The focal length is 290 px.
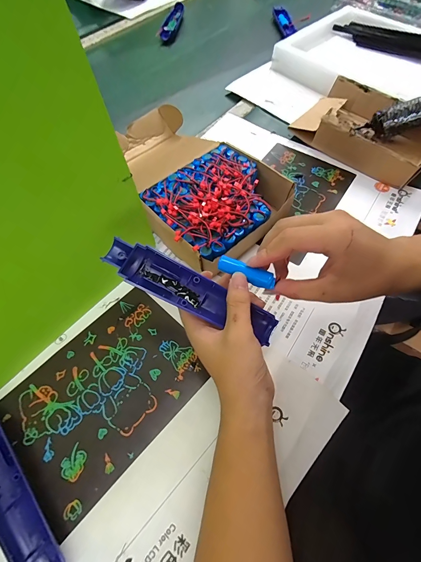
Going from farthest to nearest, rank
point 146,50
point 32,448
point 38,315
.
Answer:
point 146,50 > point 38,315 > point 32,448

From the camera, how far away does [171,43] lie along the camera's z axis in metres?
0.69

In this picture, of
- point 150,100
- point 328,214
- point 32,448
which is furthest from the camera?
point 150,100

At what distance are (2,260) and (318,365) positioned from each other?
41.8 cm

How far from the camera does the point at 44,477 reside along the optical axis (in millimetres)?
270

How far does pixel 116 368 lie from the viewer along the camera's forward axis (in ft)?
1.06

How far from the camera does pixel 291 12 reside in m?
0.74

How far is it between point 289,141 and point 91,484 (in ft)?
1.81

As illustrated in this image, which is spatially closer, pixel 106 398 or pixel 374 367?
pixel 106 398

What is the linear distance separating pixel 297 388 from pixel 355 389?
19.3cm

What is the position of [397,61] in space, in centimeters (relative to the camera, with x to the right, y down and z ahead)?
(39.3, -46.2, 61.5)

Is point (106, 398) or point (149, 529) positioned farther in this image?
point (106, 398)

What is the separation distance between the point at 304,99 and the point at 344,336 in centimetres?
48.2

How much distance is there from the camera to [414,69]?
0.61 metres

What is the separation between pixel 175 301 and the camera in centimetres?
26.7

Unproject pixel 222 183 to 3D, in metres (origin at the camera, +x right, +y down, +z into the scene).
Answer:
(0.016, -0.125, 0.373)

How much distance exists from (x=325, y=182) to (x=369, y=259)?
0.28 metres

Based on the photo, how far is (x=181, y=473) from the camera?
271mm

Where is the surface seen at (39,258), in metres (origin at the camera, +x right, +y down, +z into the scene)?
(-0.240, -0.032, 0.411)

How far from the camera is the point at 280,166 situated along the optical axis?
0.48m

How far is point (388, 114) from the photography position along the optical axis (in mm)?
472

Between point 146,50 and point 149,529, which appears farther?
point 146,50

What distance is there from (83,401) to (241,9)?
3.406 ft
